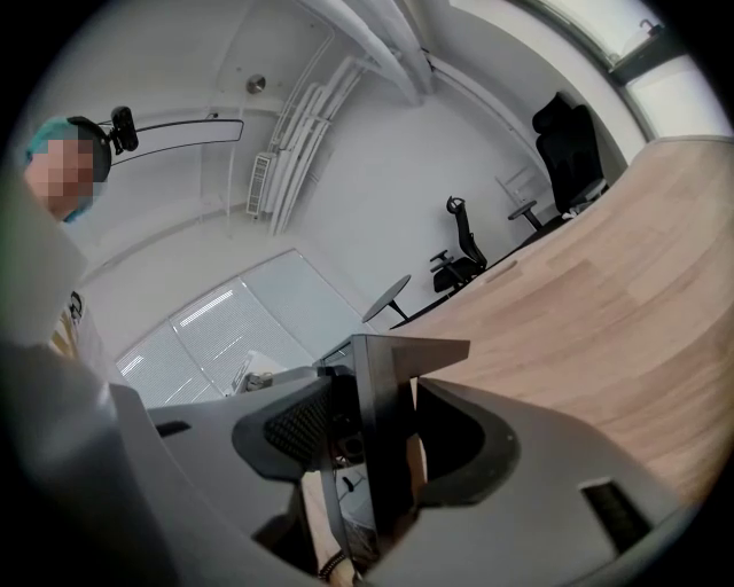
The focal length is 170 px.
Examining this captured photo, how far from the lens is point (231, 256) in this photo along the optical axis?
6.994 ft

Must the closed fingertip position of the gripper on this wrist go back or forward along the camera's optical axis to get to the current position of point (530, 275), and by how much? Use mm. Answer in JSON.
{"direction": "forward", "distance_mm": 201}

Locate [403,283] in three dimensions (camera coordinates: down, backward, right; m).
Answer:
(-0.106, -1.798, 0.348)

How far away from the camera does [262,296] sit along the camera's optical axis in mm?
2188

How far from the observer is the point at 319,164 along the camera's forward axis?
2.192 meters

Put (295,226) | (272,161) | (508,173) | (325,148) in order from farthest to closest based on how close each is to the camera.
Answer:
(295,226), (325,148), (272,161), (508,173)

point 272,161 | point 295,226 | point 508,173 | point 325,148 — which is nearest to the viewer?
point 508,173

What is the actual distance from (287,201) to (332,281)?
4.854 ft

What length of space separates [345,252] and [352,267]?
0.874ft

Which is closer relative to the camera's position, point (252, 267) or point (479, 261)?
point (479, 261)

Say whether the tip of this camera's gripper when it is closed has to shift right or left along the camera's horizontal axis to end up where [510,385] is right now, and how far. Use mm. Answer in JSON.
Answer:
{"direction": "right", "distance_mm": 203}

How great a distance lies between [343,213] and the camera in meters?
2.413

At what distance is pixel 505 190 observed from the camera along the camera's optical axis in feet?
4.554

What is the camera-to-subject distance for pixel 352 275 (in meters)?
2.886

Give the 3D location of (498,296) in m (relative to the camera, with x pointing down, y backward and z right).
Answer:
(0.006, -0.365, 0.311)

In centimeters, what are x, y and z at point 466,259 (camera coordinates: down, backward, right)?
(-38.4, -178.3, 107.8)

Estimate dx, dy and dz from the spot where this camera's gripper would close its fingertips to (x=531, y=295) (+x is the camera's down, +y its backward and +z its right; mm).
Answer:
(-50, -163, 326)

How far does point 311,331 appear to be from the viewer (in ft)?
7.738

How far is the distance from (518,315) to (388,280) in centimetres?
235.6

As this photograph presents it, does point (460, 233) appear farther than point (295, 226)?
No

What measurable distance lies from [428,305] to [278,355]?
2.164 metres

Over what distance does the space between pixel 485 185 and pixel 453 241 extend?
0.732 metres

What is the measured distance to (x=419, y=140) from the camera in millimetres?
1535

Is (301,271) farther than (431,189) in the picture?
Yes

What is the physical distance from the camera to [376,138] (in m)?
1.707

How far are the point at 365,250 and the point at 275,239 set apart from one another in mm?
1580

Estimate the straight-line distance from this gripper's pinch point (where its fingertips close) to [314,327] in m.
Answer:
2.484
